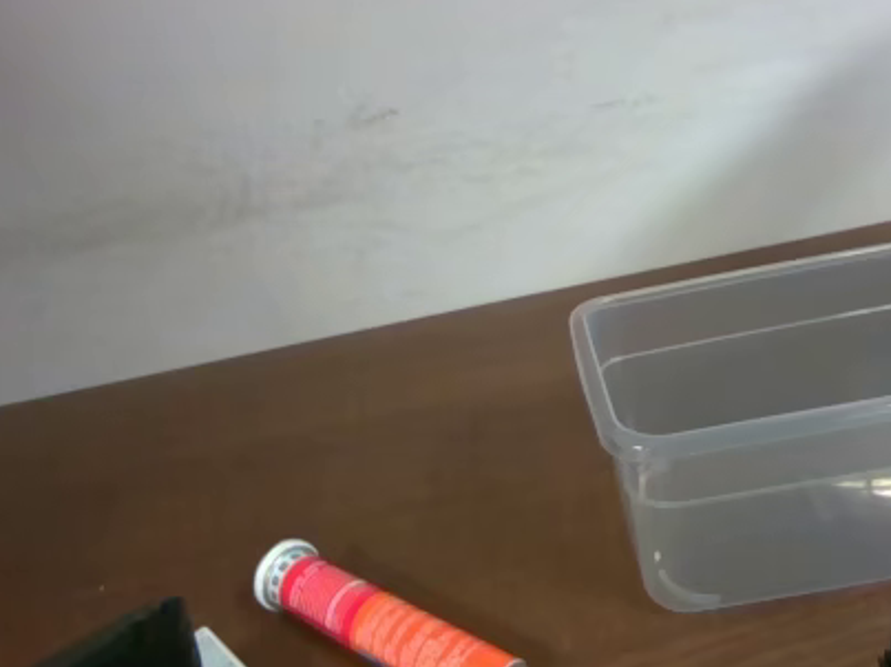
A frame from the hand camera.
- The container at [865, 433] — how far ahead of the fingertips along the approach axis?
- Approximately 5.9 inches.
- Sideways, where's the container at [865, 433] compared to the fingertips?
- 4.4 inches right, more or less.
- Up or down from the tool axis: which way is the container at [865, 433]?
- You'd move down.
